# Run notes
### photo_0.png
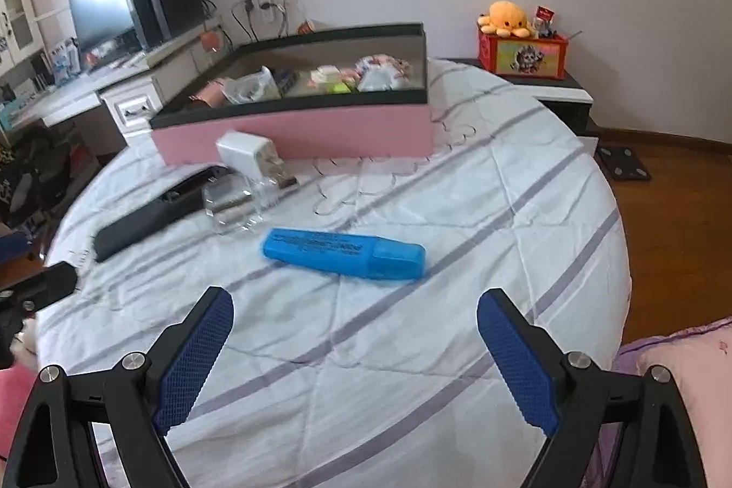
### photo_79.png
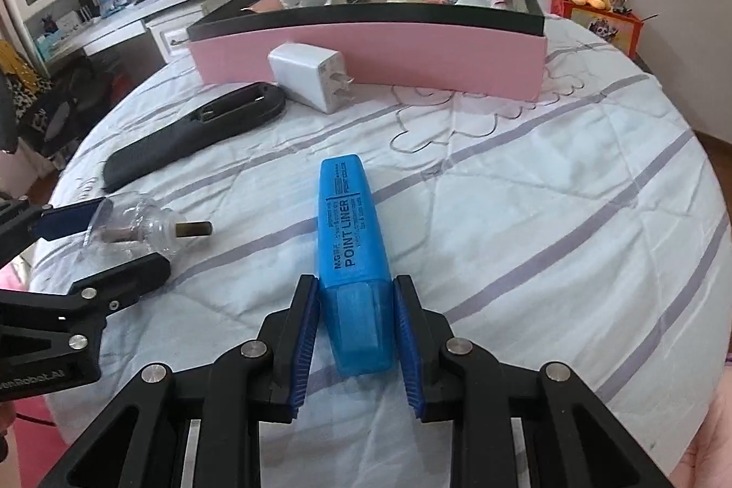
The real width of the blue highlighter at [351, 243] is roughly 2.5 centimetres.
